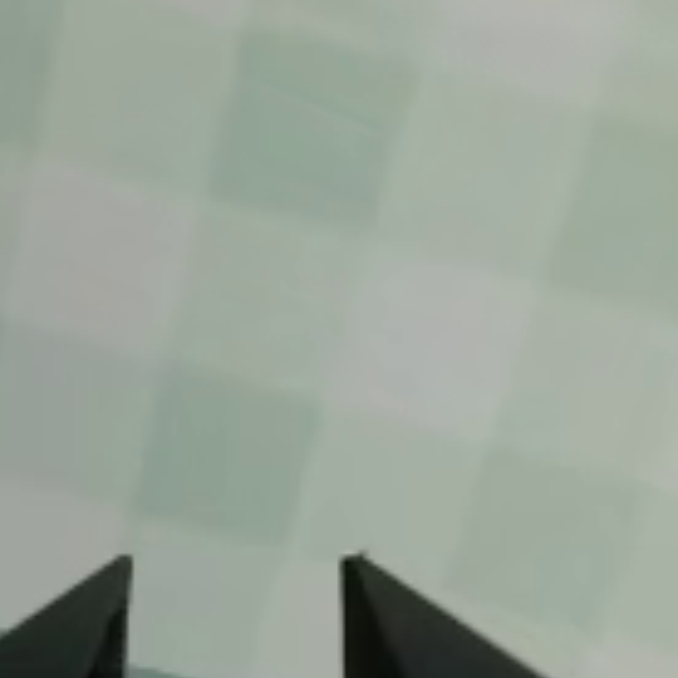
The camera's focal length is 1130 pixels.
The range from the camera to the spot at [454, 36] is 25.0 centimetres.
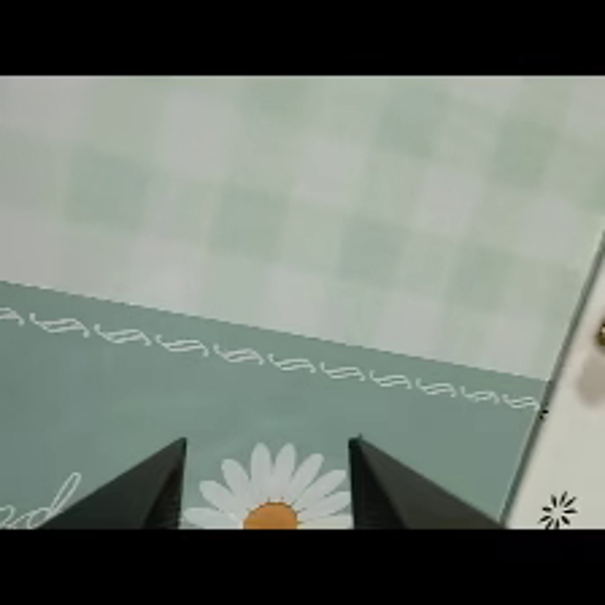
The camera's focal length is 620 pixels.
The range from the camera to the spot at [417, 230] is 39.5 centimetres.
